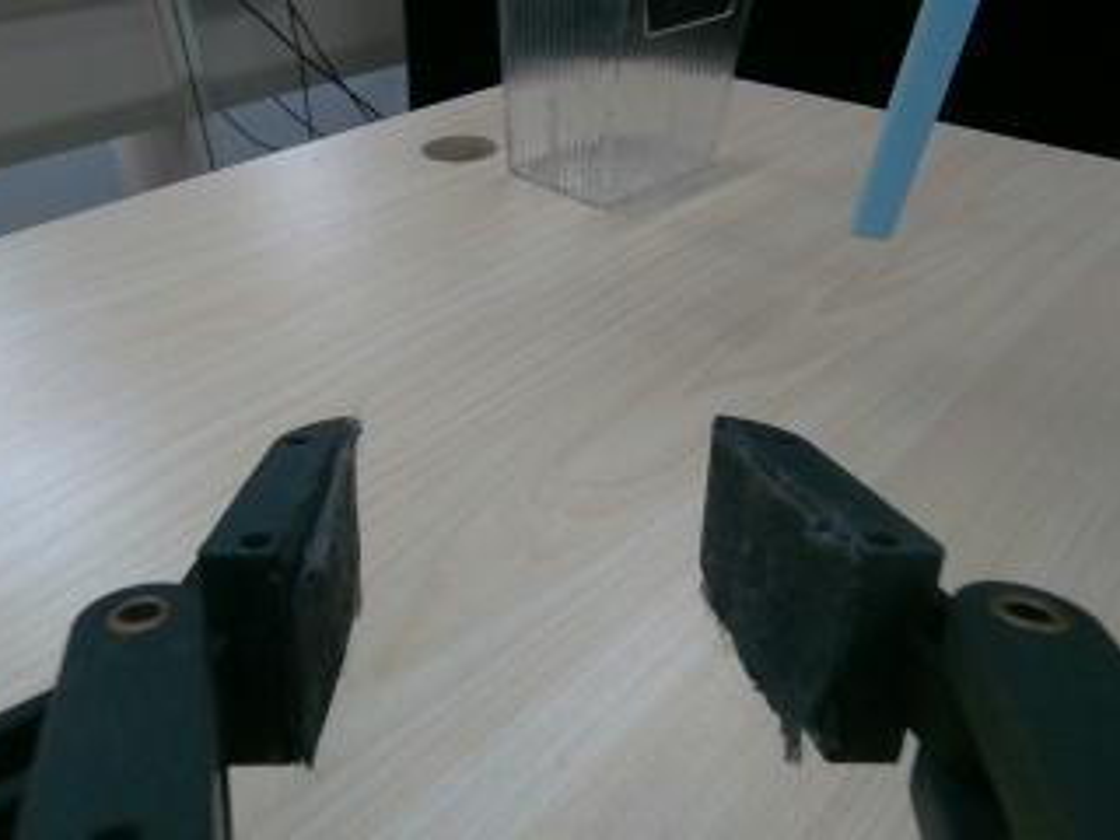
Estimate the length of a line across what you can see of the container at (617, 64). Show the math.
Actual size ≈ 12.2 cm
Edge pixels: (505, 103), (726, 103)
Size in the image = 726 - 505 = 221 px
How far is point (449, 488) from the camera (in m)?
0.249
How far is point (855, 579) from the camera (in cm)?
7.0
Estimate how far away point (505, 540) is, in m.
0.230
